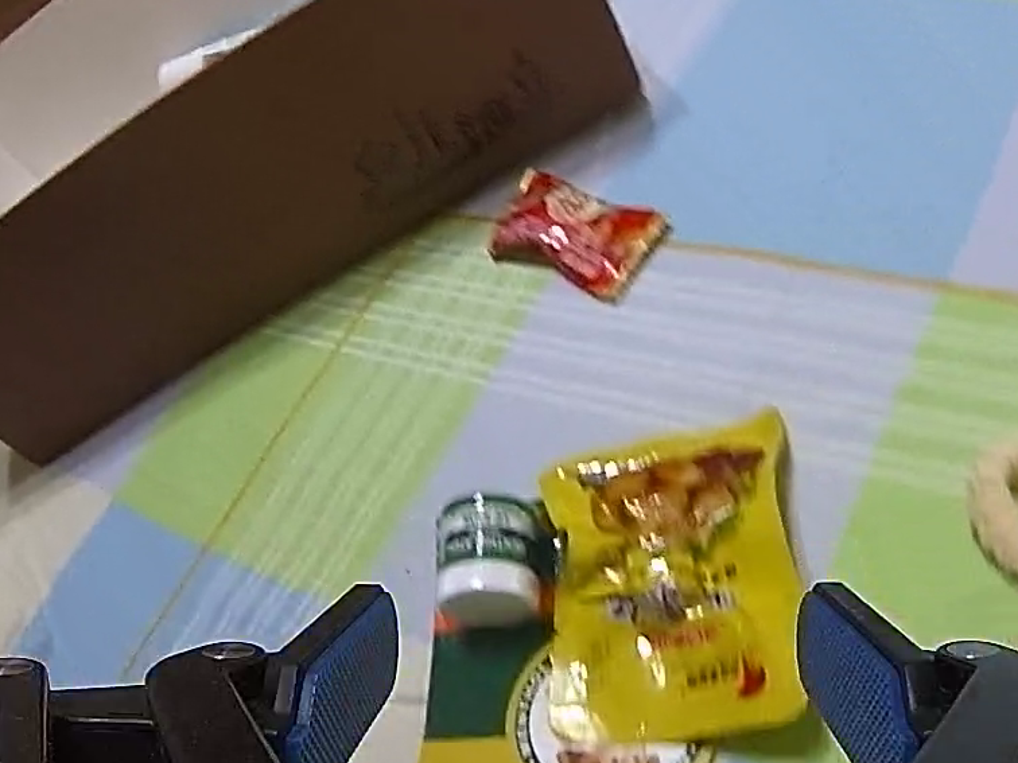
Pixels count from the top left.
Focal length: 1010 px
Q: Which side should I shove the brown box near (x=322, y=158) from, left or right, so it slides out of the frame across the more distant side edge?
A: left
Q: In standard image coordinates, where y grows downward, which of the red snack packet near (x=578, y=232) or the small green-and-white bottle near (x=490, y=555) has the smaller y value?
A: the red snack packet
Q: If the camera had to dodge the brown box near (x=322, y=158), which way should it dodge, right or left?
A: right
